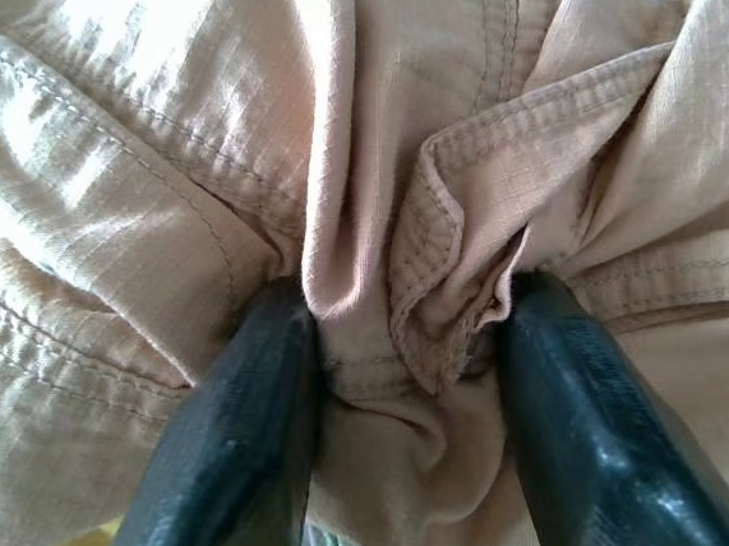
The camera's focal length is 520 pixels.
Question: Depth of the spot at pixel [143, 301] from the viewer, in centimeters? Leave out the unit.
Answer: 7.6

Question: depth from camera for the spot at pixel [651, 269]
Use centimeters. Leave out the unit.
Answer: 9.2

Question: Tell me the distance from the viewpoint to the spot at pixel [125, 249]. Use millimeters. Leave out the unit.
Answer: 76

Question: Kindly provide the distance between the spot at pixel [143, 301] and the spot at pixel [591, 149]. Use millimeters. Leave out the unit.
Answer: 72

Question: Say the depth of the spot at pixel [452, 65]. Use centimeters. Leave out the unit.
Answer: 8.4

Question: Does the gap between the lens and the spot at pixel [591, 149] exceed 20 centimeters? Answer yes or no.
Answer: No

